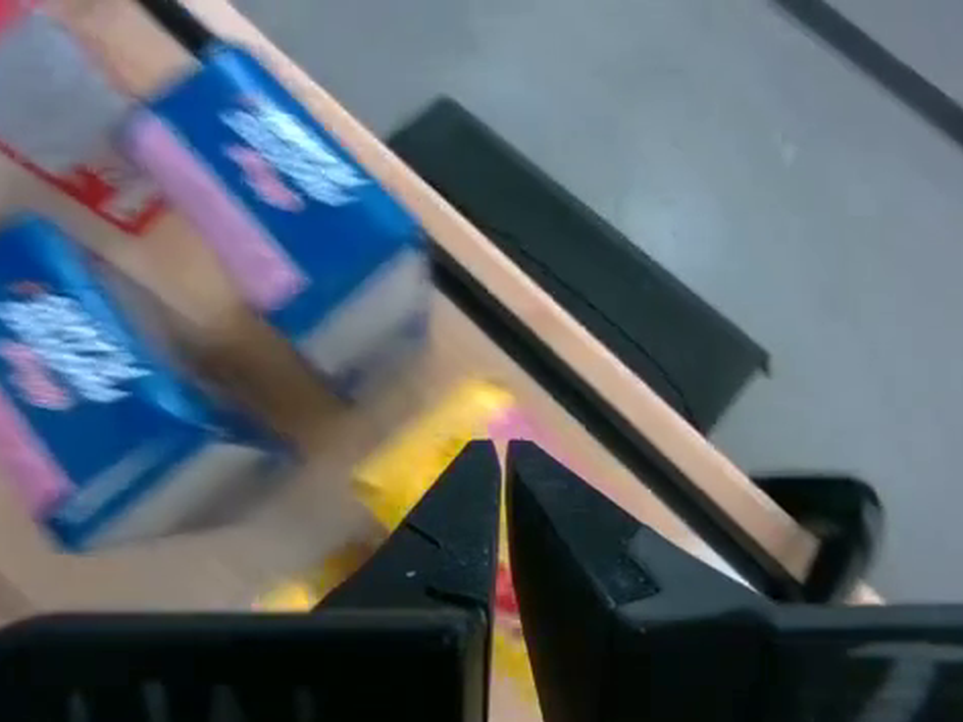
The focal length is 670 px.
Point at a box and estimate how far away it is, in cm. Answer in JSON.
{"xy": [313, 235], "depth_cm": 14.9}
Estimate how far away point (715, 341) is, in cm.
66.9
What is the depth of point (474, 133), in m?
0.714
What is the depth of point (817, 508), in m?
0.293
